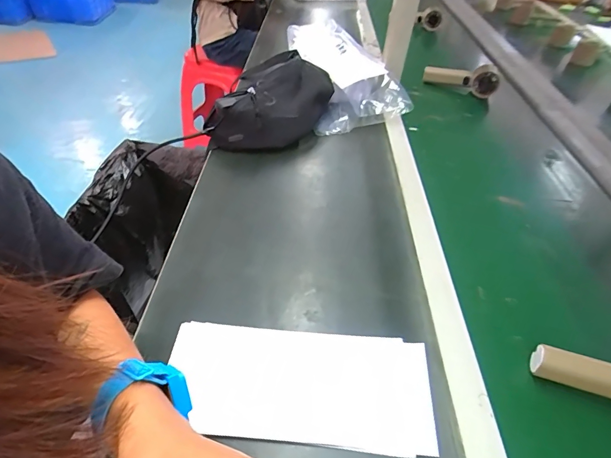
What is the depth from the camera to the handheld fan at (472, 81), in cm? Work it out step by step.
Edge pixels: (423, 81), (500, 81)
Real span across the view ≈ 17.4 cm
Apparent span = 500 − 423 = 77 px
Focal length ≈ 380 px
Distance = focal length × real span ÷ apparent span = 380 × 17.4 ÷ 77 = 85.9 cm
